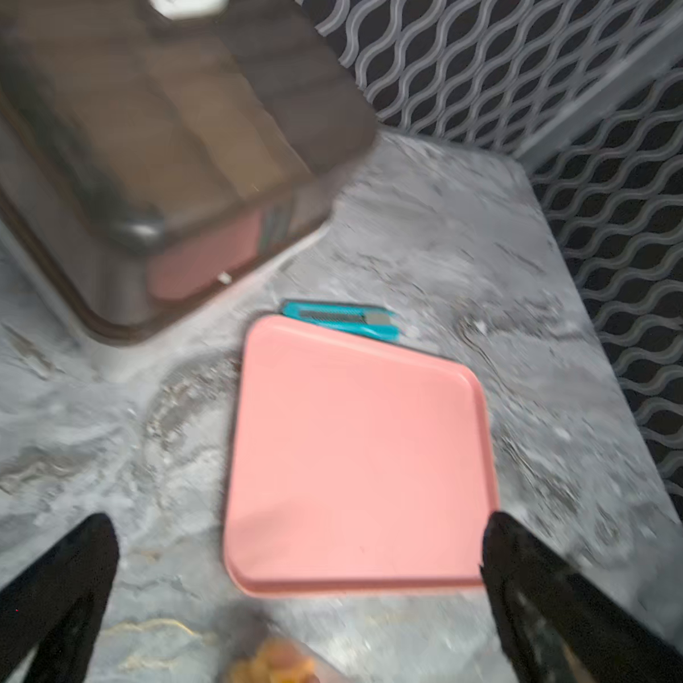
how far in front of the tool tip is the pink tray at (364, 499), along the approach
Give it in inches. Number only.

7.5

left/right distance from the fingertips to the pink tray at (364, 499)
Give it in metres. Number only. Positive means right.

+0.060

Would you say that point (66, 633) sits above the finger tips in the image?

no

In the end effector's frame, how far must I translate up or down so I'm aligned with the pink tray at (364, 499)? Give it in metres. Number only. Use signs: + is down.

+0.215

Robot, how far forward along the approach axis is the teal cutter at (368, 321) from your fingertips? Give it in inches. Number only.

12.9

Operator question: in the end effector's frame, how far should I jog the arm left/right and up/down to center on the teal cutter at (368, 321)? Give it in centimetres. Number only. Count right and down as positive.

[+7.7, +10.6]

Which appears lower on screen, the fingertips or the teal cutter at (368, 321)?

the fingertips

